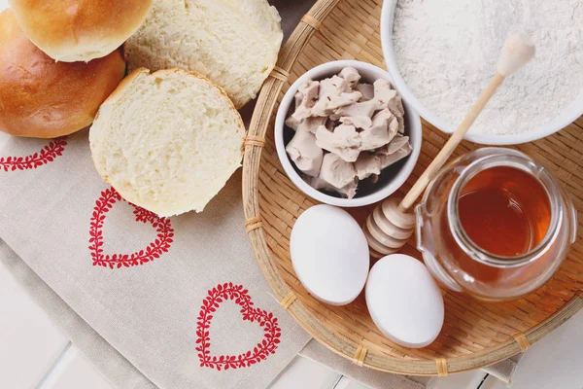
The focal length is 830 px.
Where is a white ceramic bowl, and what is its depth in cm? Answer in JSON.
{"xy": [386, 175], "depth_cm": 46.7}
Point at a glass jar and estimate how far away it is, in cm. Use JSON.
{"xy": [472, 257], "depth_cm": 40.2}
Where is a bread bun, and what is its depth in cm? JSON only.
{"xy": [167, 140], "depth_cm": 49.5}
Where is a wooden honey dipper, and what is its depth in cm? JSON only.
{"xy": [396, 211], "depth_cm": 45.7}
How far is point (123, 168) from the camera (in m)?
0.50
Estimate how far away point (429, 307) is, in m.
0.45
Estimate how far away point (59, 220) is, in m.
0.52
